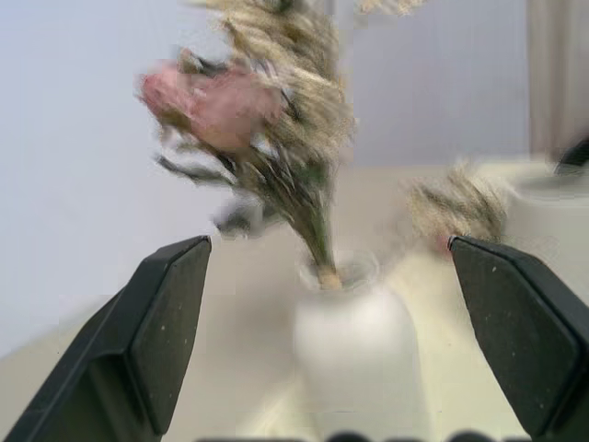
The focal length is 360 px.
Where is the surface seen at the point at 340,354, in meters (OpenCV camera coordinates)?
(0.026, 0.075, 0.206)

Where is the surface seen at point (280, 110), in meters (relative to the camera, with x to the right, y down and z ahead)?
(-0.007, -0.055, 0.176)

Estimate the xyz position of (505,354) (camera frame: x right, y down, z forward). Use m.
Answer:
(0.046, 0.029, 0.079)

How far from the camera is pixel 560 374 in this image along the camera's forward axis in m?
0.062

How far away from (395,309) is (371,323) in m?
0.024

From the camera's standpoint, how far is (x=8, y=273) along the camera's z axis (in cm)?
49.4

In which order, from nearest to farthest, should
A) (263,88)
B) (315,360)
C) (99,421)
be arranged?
(99,421) → (263,88) → (315,360)

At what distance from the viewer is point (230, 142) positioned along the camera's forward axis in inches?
6.98

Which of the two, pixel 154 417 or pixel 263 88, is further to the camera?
pixel 263 88

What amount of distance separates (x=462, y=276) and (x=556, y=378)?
3.7cm

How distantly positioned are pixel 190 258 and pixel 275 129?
11.0cm

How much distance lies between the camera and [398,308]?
0.763ft

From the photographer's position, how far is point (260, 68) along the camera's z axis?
16.6 cm

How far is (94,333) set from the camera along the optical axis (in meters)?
0.062

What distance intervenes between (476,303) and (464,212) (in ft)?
1.164

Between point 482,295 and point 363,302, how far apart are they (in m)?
0.135

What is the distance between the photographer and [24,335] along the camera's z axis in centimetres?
50.9

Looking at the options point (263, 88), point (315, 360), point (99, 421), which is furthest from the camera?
point (315, 360)

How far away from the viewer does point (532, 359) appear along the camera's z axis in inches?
2.72

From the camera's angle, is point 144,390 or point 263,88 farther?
point 263,88

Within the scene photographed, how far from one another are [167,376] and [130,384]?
0.035 ft

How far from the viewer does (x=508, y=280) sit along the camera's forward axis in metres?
0.075
